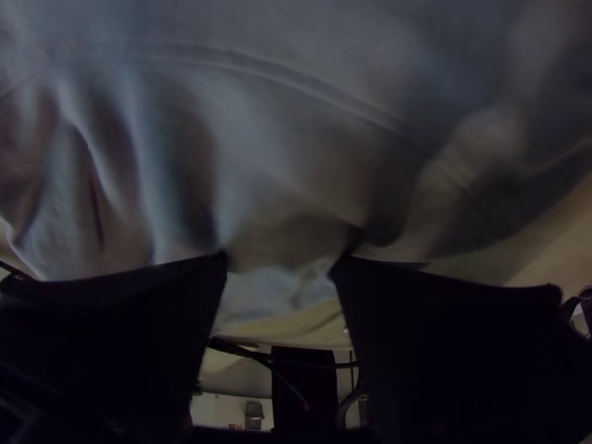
If I'm looking through this camera, how far away is the point at x=247, y=90?
A) 13.3 cm
B) 8.8 cm
C) 5.8 cm
D) 20.0 cm
C) 5.8 cm
The point at x=353, y=208 is how far from the point at x=393, y=143?
2.5 cm.
What's the distance from my viewpoint to the point at x=393, y=143?
A) 6.9 cm
B) 12.0 cm
A) 6.9 cm
Distance of the point at x=247, y=90 relative to the point at x=272, y=179?
2.7 cm.
What is the distance between the camera and the point at x=443, y=131?
A) 6.6 cm
B) 17.0 cm
C) 4.1 cm
D) 10.6 cm
A) 6.6 cm
What's the distance from my viewpoint to the point at x=367, y=158?
A) 23.7 cm
B) 42.7 cm
C) 7.3 cm
D) 13.2 cm
C) 7.3 cm
In three-dimensional space, how far apart are the point at x=367, y=158 and the point at x=384, y=215?
A) 5.3 cm
B) 2.5 cm
C) 11.6 cm
B) 2.5 cm
